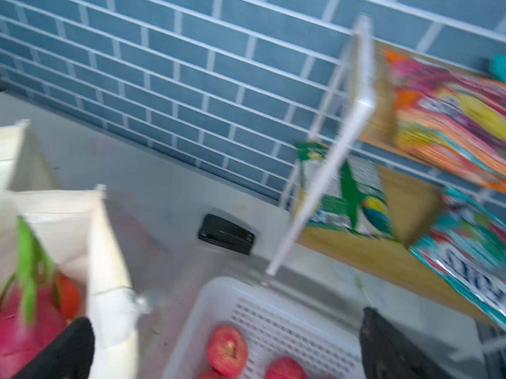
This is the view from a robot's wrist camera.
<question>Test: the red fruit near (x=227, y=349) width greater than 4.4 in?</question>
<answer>no</answer>
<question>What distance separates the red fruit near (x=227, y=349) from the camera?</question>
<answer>0.369 m</answer>
